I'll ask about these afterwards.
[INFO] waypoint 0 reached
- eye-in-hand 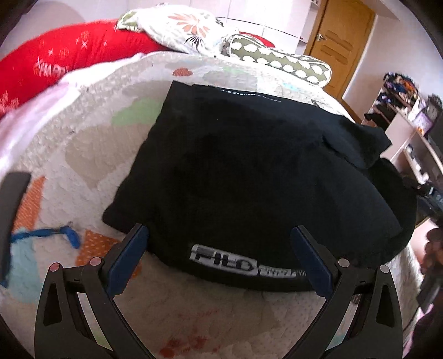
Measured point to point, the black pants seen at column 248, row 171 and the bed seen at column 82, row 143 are 21.1 cm apart.
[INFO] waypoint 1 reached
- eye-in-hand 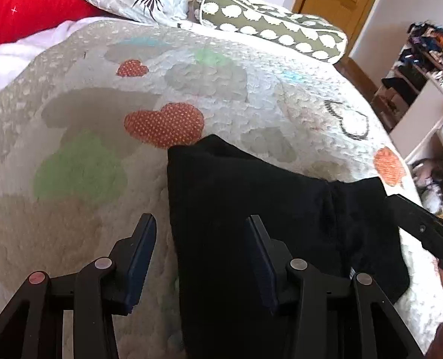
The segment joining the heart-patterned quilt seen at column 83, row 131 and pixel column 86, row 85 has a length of 9.1 cm.
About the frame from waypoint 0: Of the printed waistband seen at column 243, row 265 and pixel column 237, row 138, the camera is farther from pixel column 237, row 138.
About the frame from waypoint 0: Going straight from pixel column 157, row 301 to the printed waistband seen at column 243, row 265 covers 6.6 cm.
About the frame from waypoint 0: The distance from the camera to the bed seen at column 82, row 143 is 16.7 cm.
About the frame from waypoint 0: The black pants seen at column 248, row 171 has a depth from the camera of 15.8 cm.
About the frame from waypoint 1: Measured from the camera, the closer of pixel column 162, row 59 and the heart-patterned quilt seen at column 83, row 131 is the heart-patterned quilt seen at column 83, row 131.
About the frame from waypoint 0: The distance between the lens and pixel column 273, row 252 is 11.3 cm.
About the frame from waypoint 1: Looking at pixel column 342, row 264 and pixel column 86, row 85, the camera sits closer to pixel column 342, row 264.
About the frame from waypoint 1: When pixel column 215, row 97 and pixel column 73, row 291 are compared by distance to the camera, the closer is pixel column 73, row 291.
